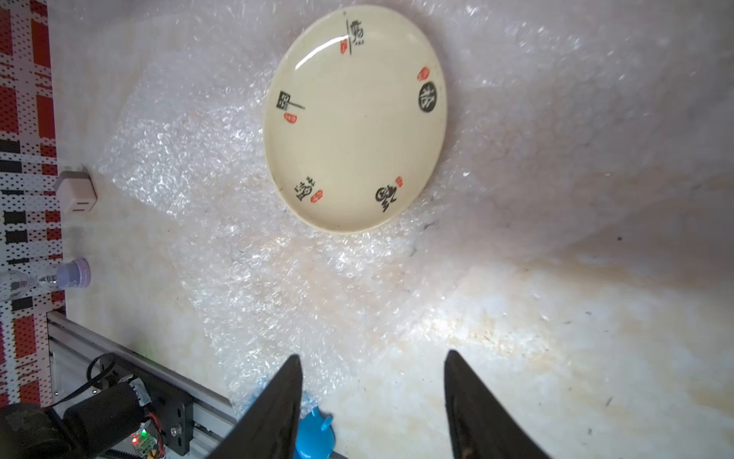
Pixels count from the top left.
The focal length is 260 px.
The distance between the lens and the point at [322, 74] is 21cm.
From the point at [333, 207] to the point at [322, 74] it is 10cm.
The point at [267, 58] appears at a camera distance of 24cm.
